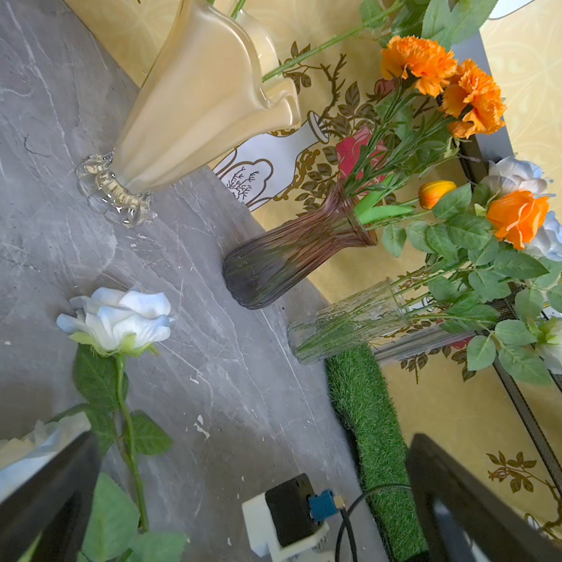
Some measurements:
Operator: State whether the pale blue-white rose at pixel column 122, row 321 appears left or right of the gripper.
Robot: Left
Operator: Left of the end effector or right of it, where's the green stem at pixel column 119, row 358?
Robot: Left
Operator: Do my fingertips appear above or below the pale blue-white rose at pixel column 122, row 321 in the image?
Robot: Below
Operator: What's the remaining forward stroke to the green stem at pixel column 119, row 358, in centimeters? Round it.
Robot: Approximately 16 cm
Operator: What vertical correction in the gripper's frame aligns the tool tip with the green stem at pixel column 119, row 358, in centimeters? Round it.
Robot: 11 cm down
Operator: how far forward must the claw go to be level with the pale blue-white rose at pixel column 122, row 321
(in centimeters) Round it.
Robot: Approximately 16 cm
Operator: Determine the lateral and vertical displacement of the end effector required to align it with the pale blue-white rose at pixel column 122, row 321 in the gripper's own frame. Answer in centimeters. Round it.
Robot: 11 cm left, 7 cm down
